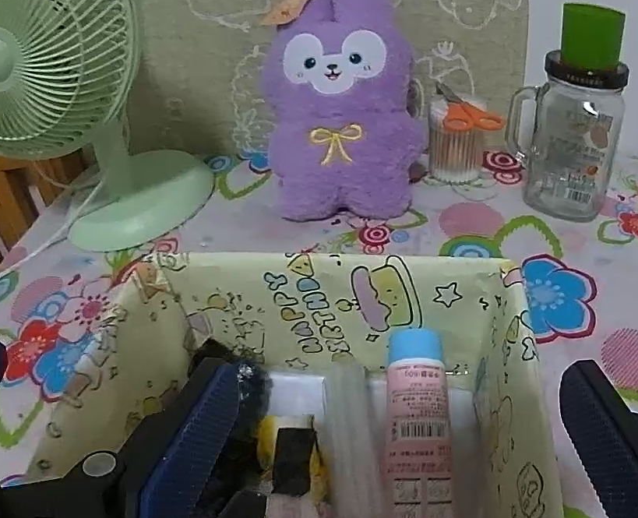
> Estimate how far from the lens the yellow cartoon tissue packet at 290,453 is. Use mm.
200
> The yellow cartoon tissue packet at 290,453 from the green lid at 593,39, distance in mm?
350
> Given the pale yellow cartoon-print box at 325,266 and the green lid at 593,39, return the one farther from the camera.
green lid
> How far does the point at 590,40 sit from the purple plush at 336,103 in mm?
213
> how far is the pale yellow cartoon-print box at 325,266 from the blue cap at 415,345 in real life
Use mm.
58
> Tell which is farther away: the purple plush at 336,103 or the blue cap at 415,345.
purple plush
